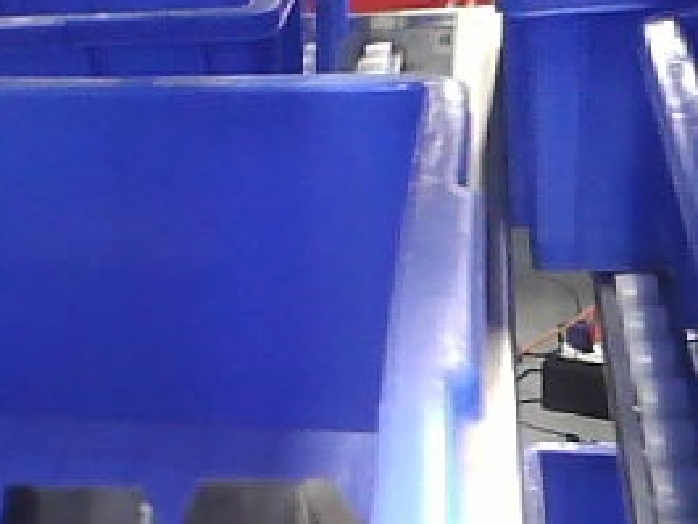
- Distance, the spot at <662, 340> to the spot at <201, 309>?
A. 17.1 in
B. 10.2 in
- B.
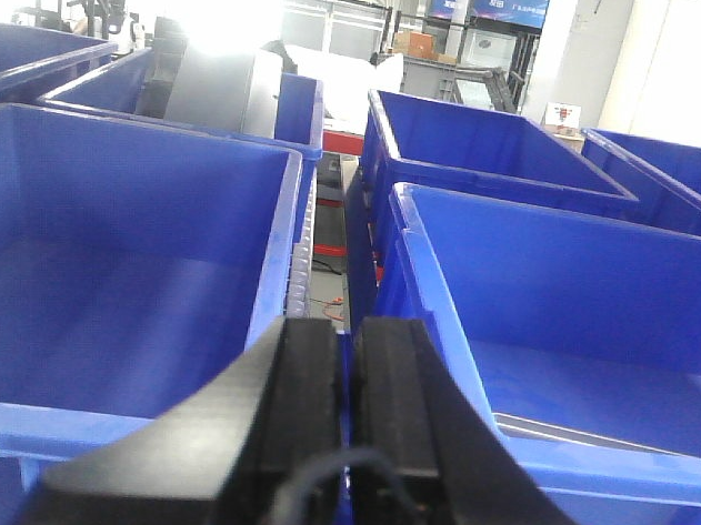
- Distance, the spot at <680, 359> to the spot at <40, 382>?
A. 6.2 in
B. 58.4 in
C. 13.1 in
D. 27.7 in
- D.
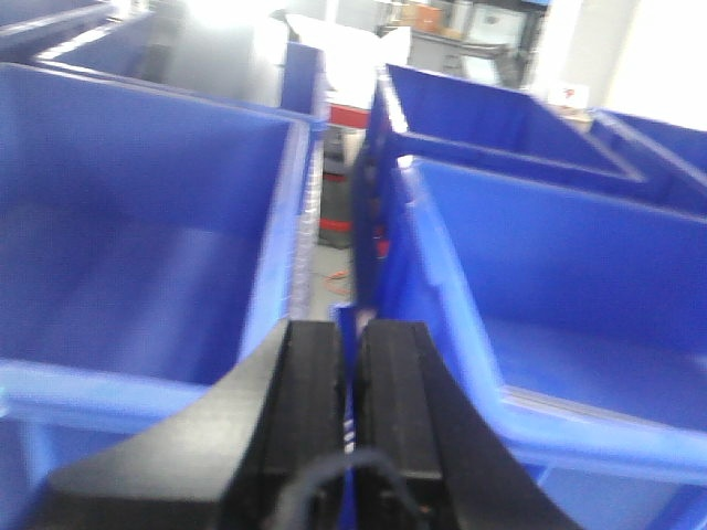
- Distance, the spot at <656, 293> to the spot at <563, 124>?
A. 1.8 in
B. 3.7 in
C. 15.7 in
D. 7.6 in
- C.
